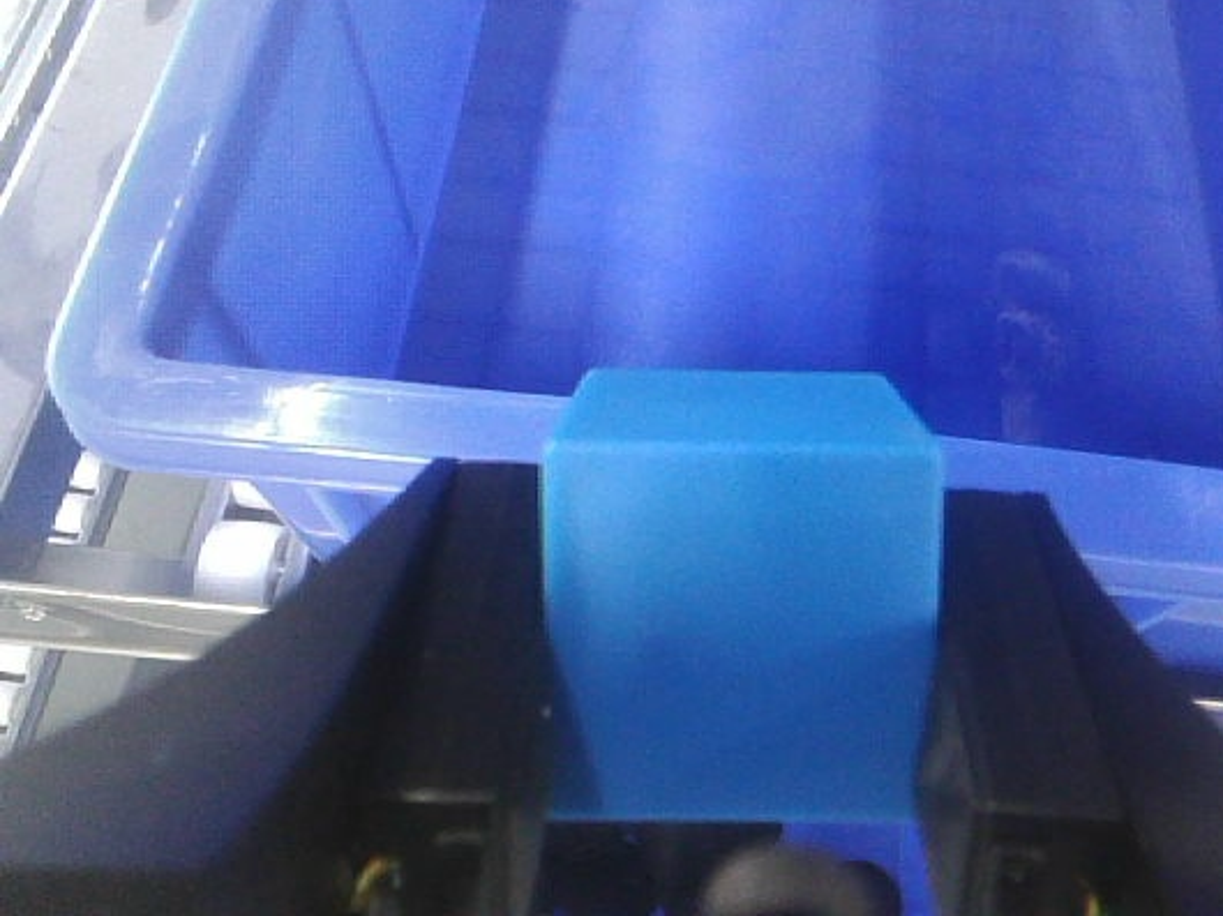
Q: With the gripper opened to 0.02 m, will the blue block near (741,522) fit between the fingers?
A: No.
